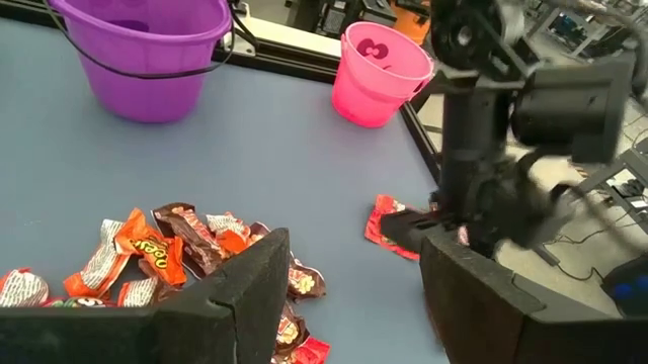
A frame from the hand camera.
From the camera's view, the space between the orange wrapper @ (140,241) and the red wrapper @ (390,203) lies on which side of the red wrapper @ (390,203), right or left?
Left.
Would a sideways shift to the camera's right take the gripper toward or away from the orange wrapper @ (140,241)?
Away from.
Assuming the orange wrapper @ (140,241) and the red wrapper @ (390,203) were identical in real size, which would cover more pixels, the red wrapper @ (390,203) or the orange wrapper @ (140,241)?
The orange wrapper.
If the camera focused exactly on the red wrapper @ (390,203), would the orange wrapper @ (140,241) be blurred because it lies behind the focus or in front of the focus?
In front of the focus.
